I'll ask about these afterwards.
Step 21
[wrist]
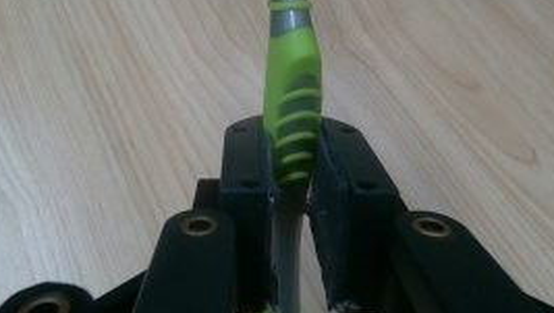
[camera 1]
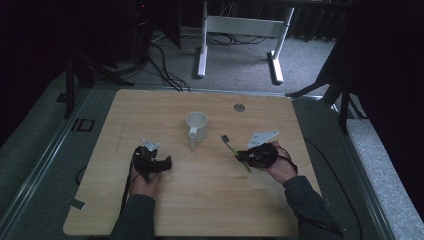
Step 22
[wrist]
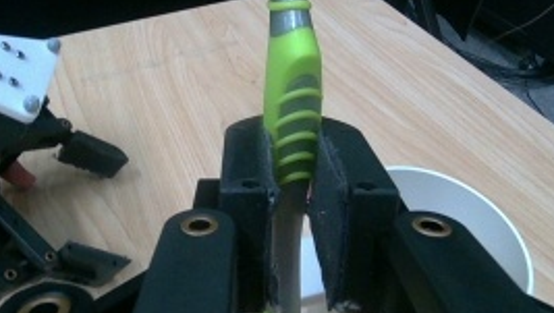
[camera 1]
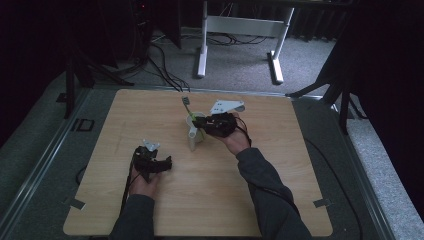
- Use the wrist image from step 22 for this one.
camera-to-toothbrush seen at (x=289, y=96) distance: 0.093 m
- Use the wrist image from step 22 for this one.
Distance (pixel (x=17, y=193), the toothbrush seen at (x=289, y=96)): 0.278 m
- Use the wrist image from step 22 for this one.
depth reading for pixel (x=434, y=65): 0.431 m
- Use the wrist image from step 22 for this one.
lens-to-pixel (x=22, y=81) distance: 0.187 m
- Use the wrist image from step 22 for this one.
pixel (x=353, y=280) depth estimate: 0.082 m
